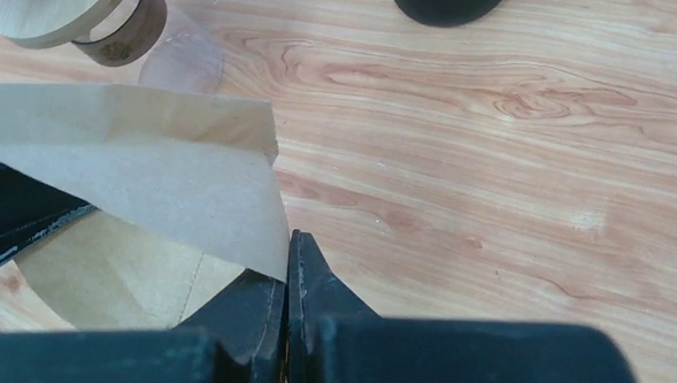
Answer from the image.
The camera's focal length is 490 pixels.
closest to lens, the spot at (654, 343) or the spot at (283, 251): The spot at (283, 251)
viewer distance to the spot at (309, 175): 36 centimetres
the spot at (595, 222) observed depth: 31 centimetres
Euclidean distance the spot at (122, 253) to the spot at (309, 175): 22 centimetres
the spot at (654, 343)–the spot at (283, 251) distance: 26 centimetres
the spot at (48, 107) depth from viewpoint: 11 centimetres
